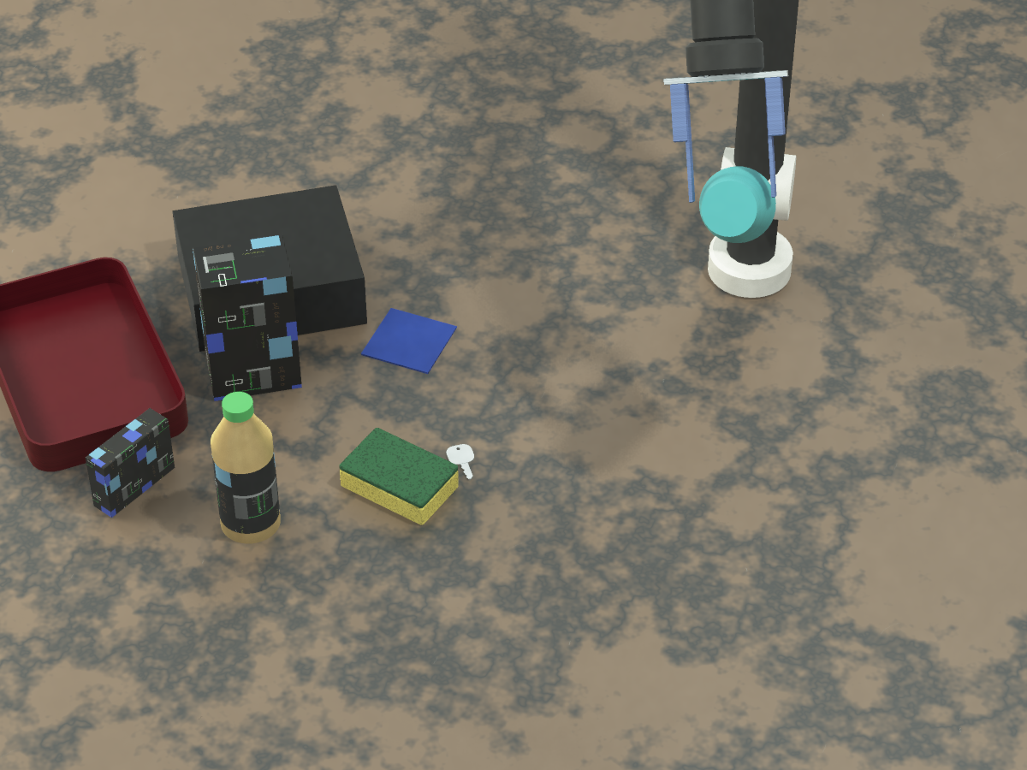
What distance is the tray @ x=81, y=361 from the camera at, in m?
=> around 2.71 m
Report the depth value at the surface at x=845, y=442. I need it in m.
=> around 2.62 m
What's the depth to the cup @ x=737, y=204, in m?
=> around 2.29 m
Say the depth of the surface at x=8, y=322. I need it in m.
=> around 2.75 m
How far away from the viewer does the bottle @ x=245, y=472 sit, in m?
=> around 2.45 m
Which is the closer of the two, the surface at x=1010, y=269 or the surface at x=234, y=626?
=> the surface at x=234, y=626
